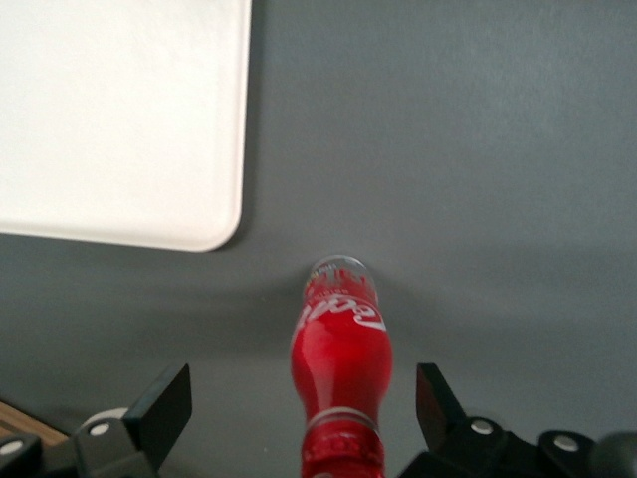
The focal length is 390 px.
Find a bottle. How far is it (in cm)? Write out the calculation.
Location: (341, 348)
Opposite edges: (292, 366), (391, 366)
Span in the image = 391 - 292 = 99 px
True span ≈ 4.6 cm
Depth = focal length · true span / span in the image = 390 · 4.6 / 99 = 18.1 cm
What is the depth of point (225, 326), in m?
0.305
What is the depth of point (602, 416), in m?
0.323
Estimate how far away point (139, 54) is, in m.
0.263
